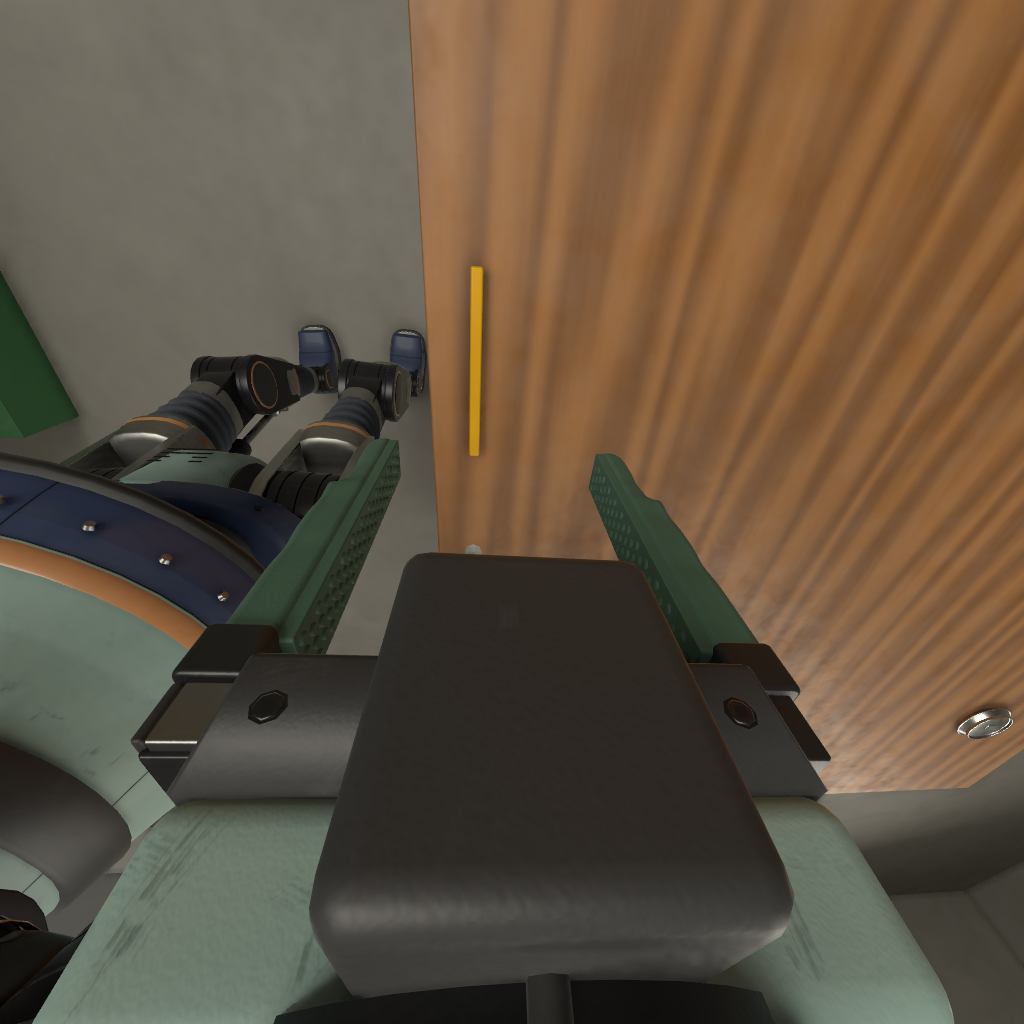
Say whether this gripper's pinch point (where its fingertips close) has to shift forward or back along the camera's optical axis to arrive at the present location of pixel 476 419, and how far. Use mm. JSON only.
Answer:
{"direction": "forward", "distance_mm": 205}

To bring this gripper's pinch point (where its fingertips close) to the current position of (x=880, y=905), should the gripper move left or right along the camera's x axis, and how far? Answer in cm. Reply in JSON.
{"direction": "right", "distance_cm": 4.4}

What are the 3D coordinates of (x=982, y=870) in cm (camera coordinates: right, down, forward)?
(534.7, 407.4, 451.5)

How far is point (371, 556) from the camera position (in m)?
1.600

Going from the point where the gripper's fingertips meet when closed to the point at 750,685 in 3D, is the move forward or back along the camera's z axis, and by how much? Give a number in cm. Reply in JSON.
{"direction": "back", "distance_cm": 10.4}

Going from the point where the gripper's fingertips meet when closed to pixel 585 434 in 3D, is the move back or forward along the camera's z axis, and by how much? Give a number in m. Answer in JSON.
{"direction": "forward", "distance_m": 0.230}

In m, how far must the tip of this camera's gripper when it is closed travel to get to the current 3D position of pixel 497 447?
0.236

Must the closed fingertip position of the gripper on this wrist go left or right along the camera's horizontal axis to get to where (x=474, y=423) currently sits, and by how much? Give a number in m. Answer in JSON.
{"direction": "left", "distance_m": 0.029}

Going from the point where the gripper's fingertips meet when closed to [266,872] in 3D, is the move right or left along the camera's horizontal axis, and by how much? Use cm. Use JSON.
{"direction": "left", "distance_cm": 1.8}

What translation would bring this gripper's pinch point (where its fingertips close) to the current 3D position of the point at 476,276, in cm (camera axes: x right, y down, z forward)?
(-2.2, -16.4, 14.3)

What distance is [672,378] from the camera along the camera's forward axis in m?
0.372

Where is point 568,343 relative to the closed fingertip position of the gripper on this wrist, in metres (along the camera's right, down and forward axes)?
(0.056, -0.129, 0.183)

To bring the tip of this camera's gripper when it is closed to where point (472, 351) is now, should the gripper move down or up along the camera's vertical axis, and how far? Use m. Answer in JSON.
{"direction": "up", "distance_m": 0.117}

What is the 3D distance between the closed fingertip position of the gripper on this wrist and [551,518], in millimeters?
288

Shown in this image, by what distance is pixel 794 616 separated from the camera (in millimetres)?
565

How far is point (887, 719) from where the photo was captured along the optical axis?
2.422ft

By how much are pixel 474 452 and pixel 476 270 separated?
15.3 cm

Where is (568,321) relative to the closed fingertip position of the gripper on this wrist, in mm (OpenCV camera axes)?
(54, -143, 173)
